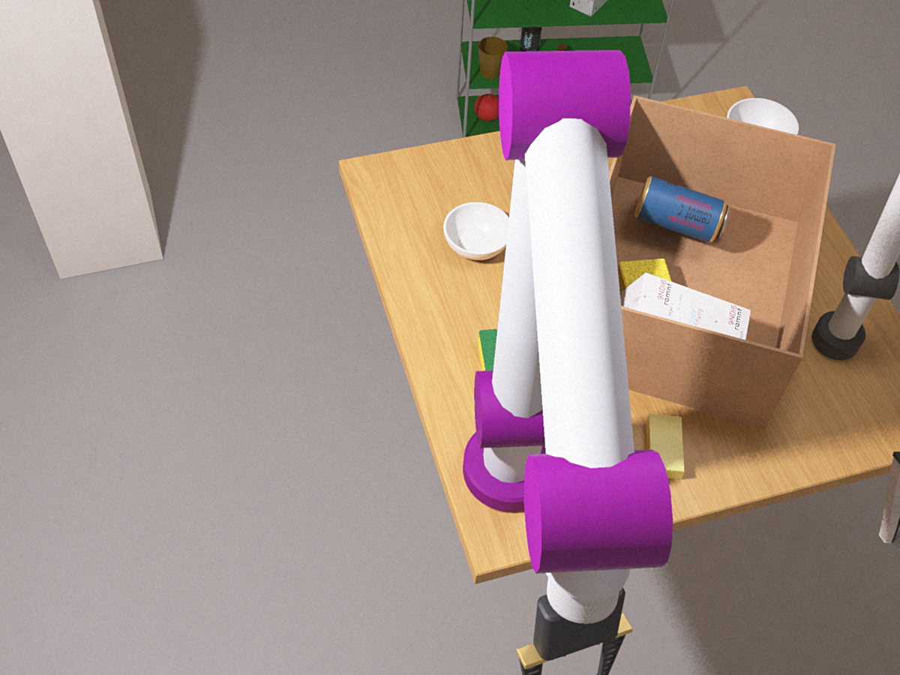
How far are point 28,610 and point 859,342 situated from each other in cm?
173.3

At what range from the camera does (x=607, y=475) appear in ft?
2.740

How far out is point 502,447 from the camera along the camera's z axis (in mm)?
1298

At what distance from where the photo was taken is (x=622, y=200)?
1.727 m

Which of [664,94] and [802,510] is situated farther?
[664,94]

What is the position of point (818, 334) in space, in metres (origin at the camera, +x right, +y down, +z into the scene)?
(0.527, -0.005, 1.555)

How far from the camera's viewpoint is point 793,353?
135.8cm

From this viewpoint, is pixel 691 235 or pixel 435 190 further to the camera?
pixel 435 190

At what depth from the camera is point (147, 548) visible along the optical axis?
7.772 feet

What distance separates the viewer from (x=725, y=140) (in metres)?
1.632

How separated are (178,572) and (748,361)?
56.49 inches

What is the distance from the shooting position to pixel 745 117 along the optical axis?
182.7 centimetres

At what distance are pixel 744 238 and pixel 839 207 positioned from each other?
1510mm

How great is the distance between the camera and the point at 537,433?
127.4cm

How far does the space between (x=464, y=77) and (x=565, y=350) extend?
255.7 cm

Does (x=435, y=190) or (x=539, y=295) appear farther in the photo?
(x=435, y=190)

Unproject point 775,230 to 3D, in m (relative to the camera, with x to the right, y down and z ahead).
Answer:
(0.510, -0.167, 1.702)
